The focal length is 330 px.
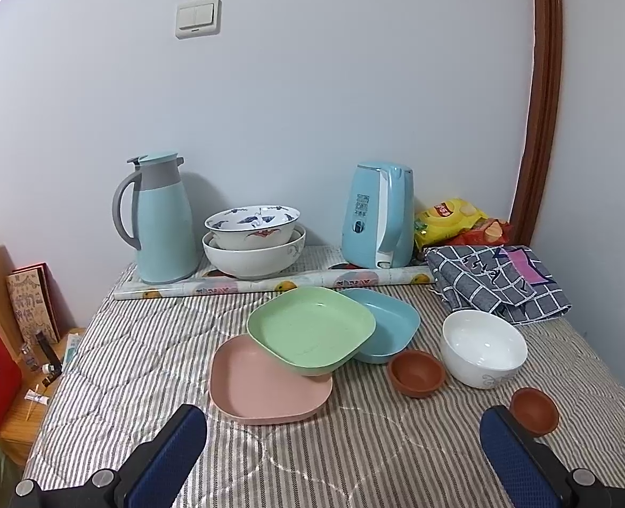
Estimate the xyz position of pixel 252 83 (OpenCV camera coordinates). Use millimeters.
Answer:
(-127, -354, 605)

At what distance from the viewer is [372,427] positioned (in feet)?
1.05

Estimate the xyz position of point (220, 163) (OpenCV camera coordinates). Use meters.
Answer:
(-0.196, -0.197, 0.662)

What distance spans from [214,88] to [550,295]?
78.3 centimetres

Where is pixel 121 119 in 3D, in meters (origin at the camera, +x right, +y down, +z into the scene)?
(-0.414, -0.310, 0.585)

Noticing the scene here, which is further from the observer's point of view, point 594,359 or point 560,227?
point 560,227

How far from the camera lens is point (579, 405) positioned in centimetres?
31.1

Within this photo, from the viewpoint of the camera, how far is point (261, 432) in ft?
1.03

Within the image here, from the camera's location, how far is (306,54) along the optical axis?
591mm

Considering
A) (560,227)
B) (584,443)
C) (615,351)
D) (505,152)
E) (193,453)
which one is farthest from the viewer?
(505,152)

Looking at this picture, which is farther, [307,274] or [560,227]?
[560,227]

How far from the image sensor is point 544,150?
659 mm

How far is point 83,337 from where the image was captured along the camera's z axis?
0.45 m

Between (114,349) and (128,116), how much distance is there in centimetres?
48.0

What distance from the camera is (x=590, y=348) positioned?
16.59 inches

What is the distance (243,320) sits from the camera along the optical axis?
49.5 cm

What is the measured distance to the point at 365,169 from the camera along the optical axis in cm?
59.6

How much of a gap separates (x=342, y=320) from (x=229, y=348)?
0.506 ft

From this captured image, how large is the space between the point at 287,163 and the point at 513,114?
58.3cm

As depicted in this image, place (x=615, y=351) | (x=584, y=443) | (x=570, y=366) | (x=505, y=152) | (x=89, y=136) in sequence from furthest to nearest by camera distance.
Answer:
1. (x=505, y=152)
2. (x=89, y=136)
3. (x=615, y=351)
4. (x=570, y=366)
5. (x=584, y=443)

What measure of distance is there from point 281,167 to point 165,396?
501 mm

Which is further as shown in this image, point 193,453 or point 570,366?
point 570,366

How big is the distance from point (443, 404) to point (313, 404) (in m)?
0.16
